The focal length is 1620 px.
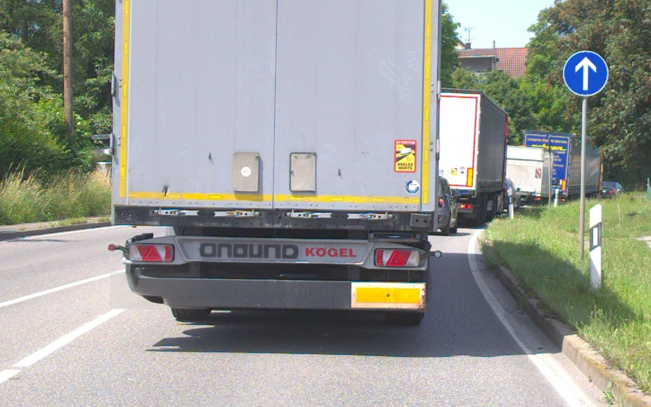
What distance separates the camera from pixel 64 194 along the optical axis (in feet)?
124

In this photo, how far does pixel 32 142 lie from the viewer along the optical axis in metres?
39.1

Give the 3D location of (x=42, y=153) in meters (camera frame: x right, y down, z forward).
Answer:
(-7.04, -1.24, 40.28)

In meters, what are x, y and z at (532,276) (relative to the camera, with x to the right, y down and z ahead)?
(2.45, 0.86, 19.16)

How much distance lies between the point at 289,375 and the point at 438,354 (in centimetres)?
170

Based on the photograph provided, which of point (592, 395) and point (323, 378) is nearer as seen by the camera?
point (592, 395)

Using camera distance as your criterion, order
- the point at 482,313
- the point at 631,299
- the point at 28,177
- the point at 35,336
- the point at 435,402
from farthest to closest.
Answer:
the point at 28,177 → the point at 482,313 → the point at 631,299 → the point at 35,336 → the point at 435,402

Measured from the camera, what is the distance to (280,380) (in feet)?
37.0

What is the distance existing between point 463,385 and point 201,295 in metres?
2.19

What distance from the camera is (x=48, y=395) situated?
1041 cm

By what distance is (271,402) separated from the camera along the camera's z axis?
10.2 m

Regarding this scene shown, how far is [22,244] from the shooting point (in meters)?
27.7

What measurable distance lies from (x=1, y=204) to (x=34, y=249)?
719cm

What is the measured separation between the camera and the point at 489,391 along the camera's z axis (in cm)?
1098

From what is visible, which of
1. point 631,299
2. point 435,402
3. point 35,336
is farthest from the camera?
point 631,299

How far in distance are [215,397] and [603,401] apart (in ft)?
8.33

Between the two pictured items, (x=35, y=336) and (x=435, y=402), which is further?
(x=35, y=336)

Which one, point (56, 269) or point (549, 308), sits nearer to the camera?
point (549, 308)

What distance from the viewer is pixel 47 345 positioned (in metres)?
13.3

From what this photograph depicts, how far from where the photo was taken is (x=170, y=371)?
1185cm

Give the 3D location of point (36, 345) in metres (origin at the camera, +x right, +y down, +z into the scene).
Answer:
(-2.36, 1.15, 13.22)

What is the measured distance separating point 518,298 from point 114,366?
7961 mm

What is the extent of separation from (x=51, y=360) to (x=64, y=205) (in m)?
25.7
